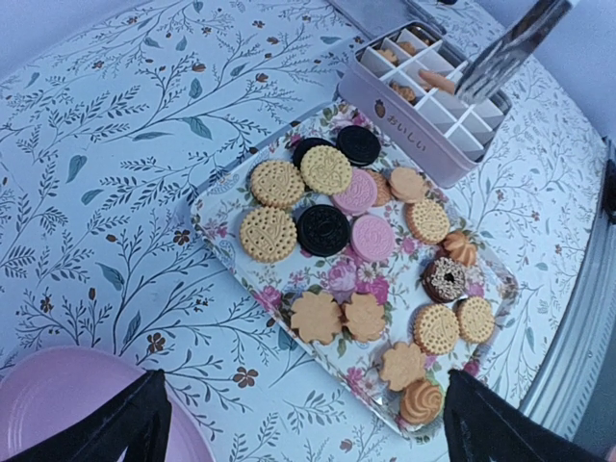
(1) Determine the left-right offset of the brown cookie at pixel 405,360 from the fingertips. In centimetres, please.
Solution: Should be 8.4 centimetres to the right.
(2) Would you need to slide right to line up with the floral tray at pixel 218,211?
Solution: no
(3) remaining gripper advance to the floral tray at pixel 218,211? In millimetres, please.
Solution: That'd be 192 millimetres.
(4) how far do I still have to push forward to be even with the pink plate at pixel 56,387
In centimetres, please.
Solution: Still 4.9 centimetres.
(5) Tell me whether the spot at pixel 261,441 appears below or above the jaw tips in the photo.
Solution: The spot at pixel 261,441 appears below the jaw tips in the photo.
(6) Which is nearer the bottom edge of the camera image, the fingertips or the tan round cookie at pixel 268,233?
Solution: The fingertips are closer to the bottom edge than the tan round cookie at pixel 268,233.
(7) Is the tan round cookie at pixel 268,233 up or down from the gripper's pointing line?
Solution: Shift down.
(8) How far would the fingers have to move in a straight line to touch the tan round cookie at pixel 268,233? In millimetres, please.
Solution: I estimate 182 millimetres.
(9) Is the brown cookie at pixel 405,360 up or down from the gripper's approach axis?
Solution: It's down in the gripper's frame.
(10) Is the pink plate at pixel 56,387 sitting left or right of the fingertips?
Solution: Easy: left.
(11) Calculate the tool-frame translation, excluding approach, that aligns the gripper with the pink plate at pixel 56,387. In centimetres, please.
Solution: The gripper should go 19.5 centimetres to the left and 10.5 centimetres down.
